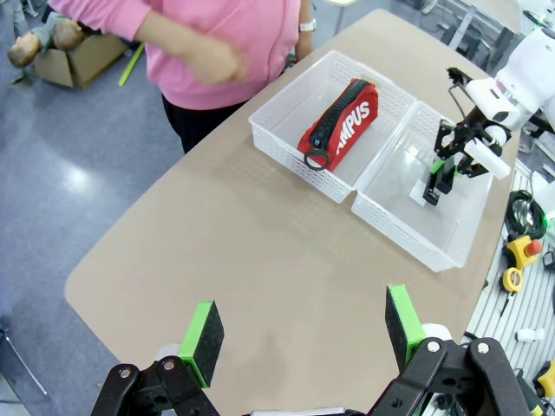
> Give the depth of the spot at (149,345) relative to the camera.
41.3 centimetres
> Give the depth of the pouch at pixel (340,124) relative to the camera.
51.1 centimetres
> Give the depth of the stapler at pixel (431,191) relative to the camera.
54.1 centimetres
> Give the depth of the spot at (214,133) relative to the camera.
58.2 centimetres
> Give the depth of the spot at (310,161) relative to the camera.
48.7 centimetres
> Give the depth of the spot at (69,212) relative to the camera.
142.2 centimetres
